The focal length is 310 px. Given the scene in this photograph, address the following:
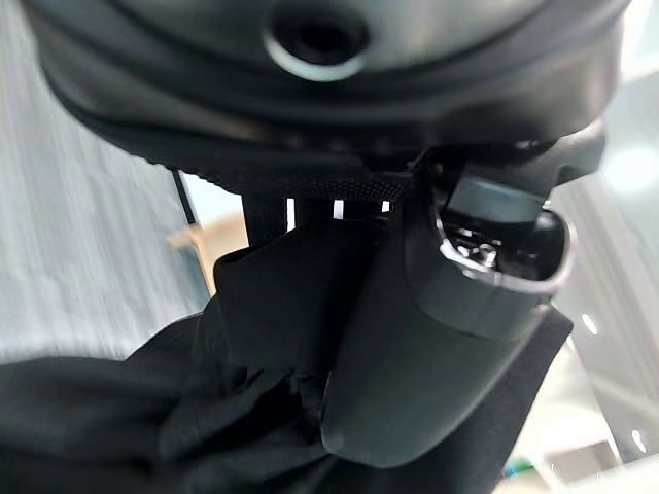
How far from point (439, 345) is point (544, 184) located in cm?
4.4

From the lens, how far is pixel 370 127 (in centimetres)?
6.0

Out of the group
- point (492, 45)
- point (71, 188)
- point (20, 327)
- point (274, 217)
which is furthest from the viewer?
point (71, 188)

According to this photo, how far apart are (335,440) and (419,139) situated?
0.089m

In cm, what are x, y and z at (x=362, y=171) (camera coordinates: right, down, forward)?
(0.4, -2.1, 7.5)

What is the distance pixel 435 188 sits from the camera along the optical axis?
74mm

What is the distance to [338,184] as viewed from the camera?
3.36 inches

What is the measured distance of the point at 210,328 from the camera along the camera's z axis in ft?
0.371

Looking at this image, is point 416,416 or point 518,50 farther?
point 416,416

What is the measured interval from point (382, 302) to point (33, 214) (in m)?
1.102

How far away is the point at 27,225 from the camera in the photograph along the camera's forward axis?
777 millimetres

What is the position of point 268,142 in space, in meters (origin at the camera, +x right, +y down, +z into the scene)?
(-0.015, -0.023, 0.063)

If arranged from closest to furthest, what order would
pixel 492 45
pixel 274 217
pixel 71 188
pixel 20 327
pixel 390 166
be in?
pixel 492 45, pixel 390 166, pixel 274 217, pixel 20 327, pixel 71 188

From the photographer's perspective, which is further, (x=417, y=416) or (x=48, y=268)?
(x=48, y=268)

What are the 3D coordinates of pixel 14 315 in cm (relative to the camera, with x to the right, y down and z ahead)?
(-73.0, 12.5, 68.0)

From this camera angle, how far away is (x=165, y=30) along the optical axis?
0.051 m

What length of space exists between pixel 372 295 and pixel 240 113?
53 mm

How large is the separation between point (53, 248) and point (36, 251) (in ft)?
0.138

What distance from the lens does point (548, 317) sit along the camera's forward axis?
0.341 ft

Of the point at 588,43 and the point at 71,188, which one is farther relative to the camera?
the point at 71,188

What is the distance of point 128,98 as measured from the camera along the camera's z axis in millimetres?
58

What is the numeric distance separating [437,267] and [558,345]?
0.233ft

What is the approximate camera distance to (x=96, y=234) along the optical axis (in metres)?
0.953
